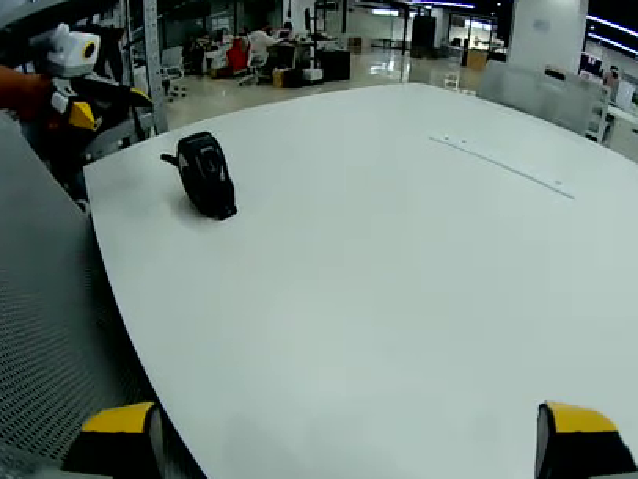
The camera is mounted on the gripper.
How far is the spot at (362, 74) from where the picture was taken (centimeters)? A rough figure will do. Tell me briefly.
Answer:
Maybe 462cm.
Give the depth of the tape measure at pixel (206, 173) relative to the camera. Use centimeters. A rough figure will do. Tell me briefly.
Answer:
Maybe 36cm.
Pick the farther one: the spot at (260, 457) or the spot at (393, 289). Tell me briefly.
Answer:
The spot at (393, 289) is farther.
